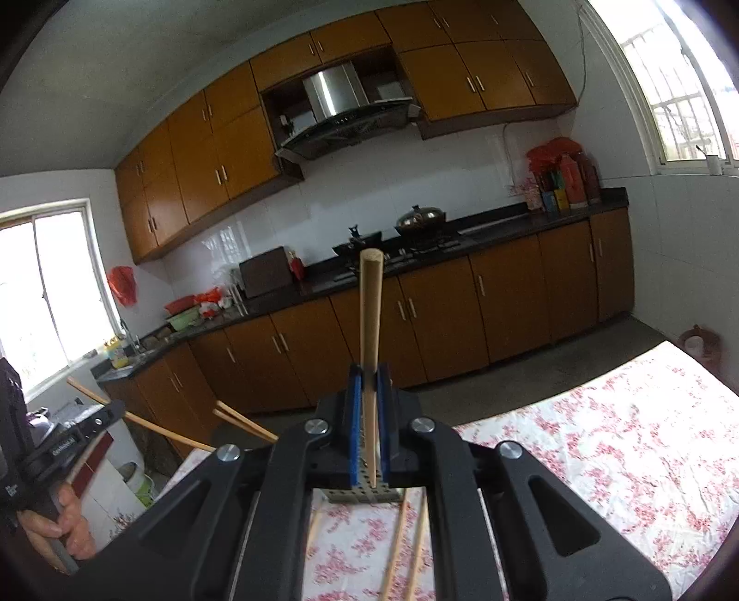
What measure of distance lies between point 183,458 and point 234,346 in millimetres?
853

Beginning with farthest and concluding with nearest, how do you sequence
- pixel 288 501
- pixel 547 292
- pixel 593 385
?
1. pixel 547 292
2. pixel 593 385
3. pixel 288 501

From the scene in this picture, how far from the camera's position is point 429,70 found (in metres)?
1.240

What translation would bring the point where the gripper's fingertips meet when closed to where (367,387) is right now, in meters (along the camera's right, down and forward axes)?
(-0.001, -0.001, -0.013)

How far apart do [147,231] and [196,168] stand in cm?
71.2

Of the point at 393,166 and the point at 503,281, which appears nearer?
the point at 503,281

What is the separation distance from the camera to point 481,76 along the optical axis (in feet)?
3.960

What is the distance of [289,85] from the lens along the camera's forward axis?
1.407 m

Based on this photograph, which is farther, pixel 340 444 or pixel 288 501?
pixel 340 444

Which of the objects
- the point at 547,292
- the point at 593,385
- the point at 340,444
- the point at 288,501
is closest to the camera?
the point at 288,501

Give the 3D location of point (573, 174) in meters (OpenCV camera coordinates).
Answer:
(1.269, -0.784, 1.286)

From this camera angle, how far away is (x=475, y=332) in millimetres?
1474

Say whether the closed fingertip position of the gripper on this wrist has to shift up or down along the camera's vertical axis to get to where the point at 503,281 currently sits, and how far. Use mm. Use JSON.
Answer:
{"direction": "up", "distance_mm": 142}

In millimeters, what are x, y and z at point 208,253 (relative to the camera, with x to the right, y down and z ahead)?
(-1364, -417, 2137)

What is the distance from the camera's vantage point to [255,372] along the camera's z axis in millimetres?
1708

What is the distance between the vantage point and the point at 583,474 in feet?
0.844

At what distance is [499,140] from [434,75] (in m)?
0.693

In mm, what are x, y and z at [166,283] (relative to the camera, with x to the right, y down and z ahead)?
(-1936, -179, 2215)

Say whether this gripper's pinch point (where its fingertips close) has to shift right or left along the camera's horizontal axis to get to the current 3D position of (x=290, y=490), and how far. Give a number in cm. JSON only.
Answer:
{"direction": "left", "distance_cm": 1.9}

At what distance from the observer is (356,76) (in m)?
1.350

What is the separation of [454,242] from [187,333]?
191.4 cm

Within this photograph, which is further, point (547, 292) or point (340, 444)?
point (547, 292)

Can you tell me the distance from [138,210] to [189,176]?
66.2 cm

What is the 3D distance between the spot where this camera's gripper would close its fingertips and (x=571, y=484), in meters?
0.375

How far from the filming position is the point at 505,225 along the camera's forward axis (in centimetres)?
154.8

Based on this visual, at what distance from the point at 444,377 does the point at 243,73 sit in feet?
7.863

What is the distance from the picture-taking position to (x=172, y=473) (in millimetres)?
1312
